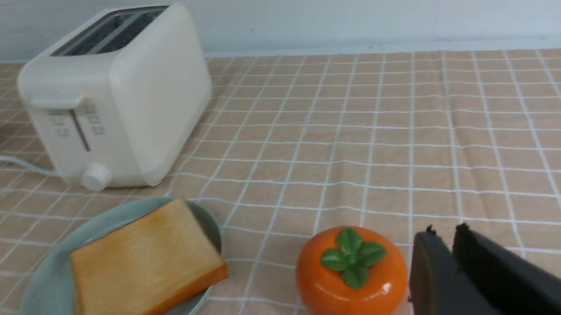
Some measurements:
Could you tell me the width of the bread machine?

The true width of the bread machine is 23.9 cm.

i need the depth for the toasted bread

Looking through the camera, the toasted bread is about 36.2 cm away.

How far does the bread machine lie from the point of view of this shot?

The estimated depth of the bread machine from the camera is 39.7 cm.

